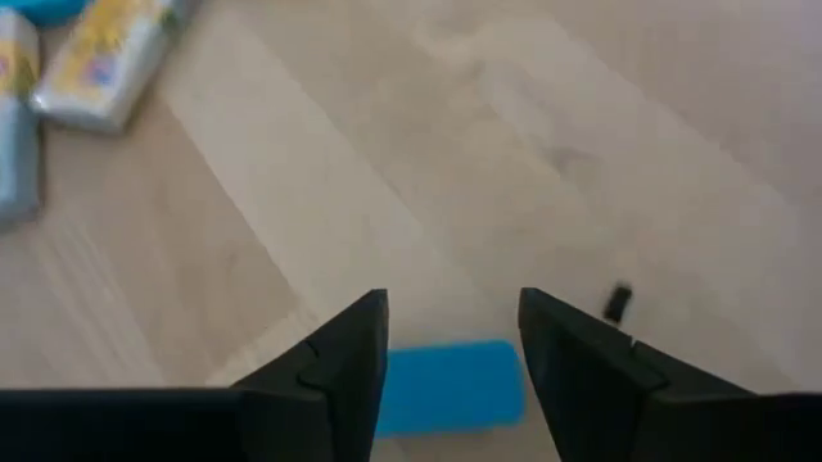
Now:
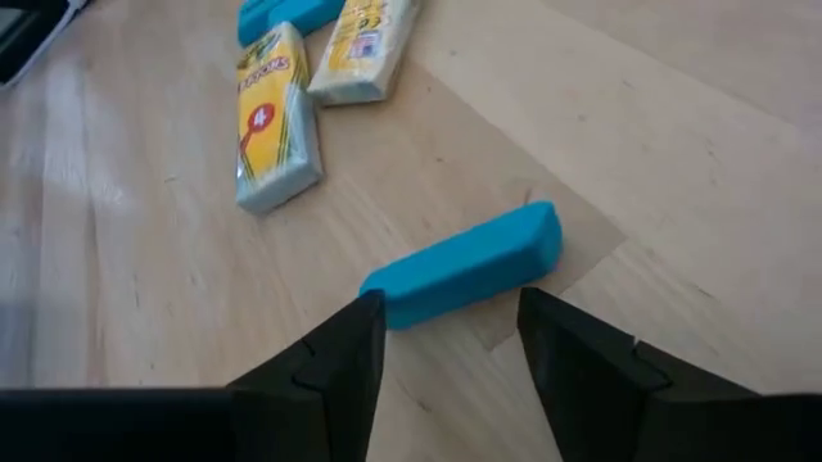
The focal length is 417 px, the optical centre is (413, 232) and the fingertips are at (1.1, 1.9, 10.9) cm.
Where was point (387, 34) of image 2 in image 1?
[126, 66]
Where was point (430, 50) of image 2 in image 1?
[177, 87]
